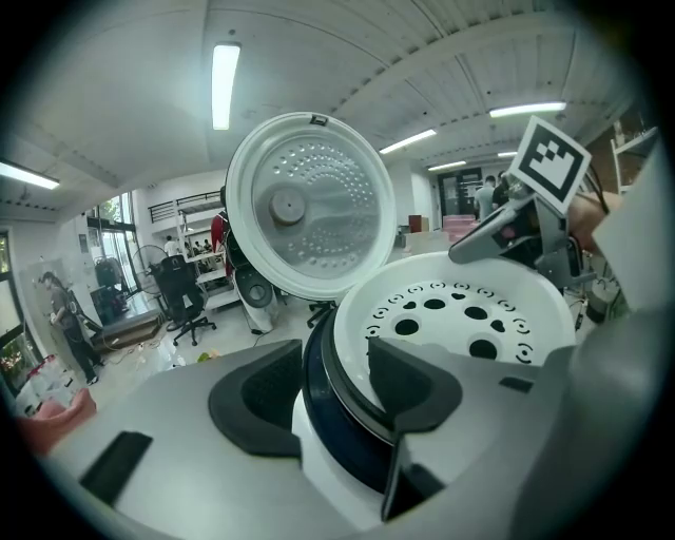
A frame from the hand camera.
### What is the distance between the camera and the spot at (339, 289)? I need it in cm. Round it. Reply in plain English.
Relative to the camera, the spot at (339, 289) sits at a depth of 22 centimetres.

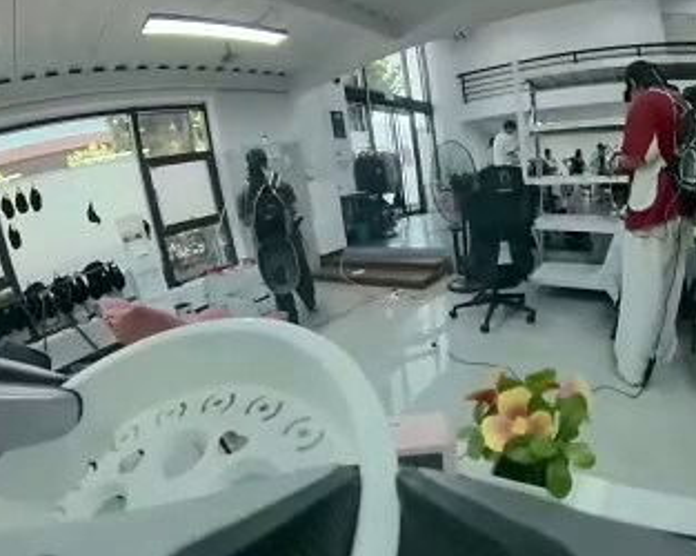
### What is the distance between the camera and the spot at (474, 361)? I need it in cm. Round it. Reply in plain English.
Relative to the camera, the spot at (474, 361) sits at a depth of 191 centimetres.

